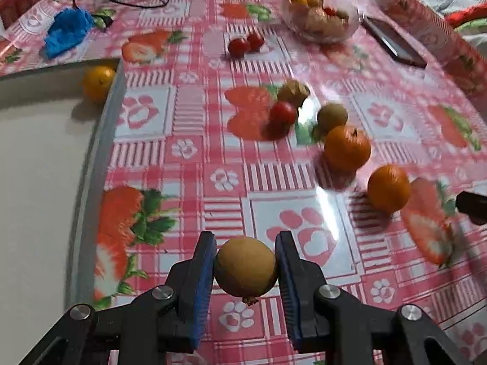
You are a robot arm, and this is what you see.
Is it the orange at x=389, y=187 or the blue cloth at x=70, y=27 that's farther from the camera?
the blue cloth
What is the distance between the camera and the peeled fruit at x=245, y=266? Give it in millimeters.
95 mm
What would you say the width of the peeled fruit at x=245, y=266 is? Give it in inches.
1.0 in
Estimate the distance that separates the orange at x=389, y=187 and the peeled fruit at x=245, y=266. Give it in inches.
5.1 in
